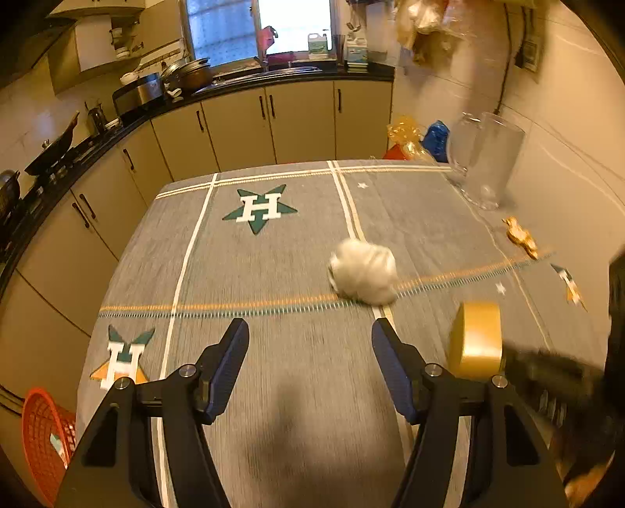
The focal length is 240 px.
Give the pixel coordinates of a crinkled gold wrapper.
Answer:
(522, 237)

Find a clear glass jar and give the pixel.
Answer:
(488, 160)

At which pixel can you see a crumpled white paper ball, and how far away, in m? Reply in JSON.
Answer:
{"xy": [363, 272], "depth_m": 0.194}

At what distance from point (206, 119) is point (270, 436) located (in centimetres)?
144.7

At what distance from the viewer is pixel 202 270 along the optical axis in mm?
259

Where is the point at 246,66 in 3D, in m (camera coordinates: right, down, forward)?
(-0.482, -1.446, 1.315)

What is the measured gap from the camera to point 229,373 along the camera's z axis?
0.09 m

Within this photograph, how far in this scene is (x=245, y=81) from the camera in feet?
3.31

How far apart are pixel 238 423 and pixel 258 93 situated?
136.5cm

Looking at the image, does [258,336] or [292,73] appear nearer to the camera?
[258,336]

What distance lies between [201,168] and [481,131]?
1.49 meters

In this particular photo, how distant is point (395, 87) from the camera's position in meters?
1.00

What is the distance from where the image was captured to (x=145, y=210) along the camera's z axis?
3.529 ft

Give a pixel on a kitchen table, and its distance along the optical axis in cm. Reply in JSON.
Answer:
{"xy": [297, 360], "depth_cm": 19.2}

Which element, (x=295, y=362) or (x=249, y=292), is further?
(x=249, y=292)

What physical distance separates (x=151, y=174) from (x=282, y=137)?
80.6 centimetres

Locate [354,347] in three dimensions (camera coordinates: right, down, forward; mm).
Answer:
(38, 76, 196)

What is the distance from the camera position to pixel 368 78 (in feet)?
3.29

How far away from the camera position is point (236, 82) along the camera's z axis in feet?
3.47

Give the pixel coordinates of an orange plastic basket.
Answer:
[43, 442]

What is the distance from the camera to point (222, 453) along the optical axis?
136mm

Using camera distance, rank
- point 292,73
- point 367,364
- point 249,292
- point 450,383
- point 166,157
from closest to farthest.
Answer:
point 450,383 < point 367,364 < point 249,292 < point 292,73 < point 166,157
